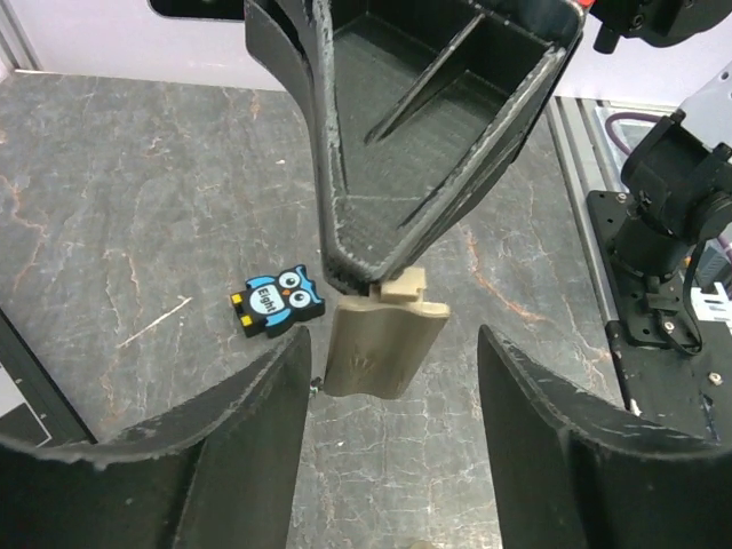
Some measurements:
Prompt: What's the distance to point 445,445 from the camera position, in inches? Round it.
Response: about 14 in

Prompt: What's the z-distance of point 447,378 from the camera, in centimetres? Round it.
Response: about 40 cm

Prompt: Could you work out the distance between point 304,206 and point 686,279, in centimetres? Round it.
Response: about 37 cm

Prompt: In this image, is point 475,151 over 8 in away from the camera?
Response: no

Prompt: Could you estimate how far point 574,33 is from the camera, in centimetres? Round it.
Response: about 12 cm

